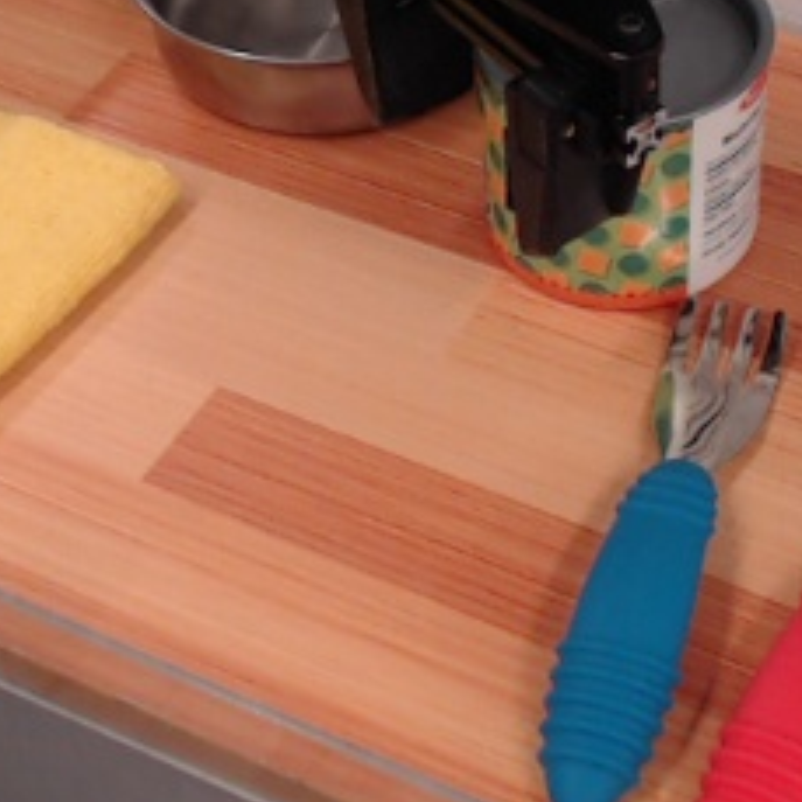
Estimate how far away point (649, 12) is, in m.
0.391
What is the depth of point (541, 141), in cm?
40.6
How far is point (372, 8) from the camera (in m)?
0.449
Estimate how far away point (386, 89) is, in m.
0.466
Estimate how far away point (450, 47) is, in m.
0.471
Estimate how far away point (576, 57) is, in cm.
40.0
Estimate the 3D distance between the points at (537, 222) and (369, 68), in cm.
6.0
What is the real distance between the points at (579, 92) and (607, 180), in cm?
3.9
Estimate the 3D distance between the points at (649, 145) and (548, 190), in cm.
2.3
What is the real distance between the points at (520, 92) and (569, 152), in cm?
1.5
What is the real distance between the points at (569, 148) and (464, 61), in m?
0.078
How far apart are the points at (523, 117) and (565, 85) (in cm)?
1.2
